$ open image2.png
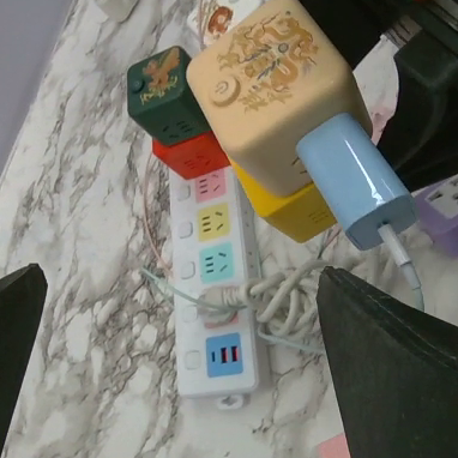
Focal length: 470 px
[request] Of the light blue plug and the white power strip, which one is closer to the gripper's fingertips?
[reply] light blue plug
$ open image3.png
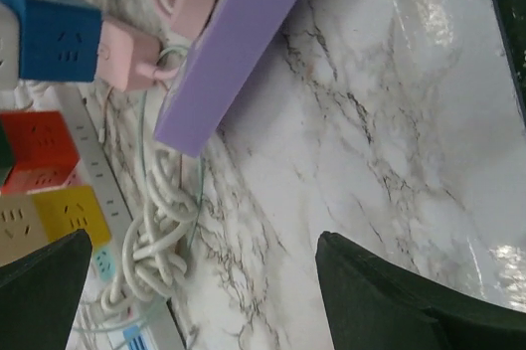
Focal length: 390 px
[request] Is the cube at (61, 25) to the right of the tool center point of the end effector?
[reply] No.
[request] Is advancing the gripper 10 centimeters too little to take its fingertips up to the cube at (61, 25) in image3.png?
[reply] Yes.
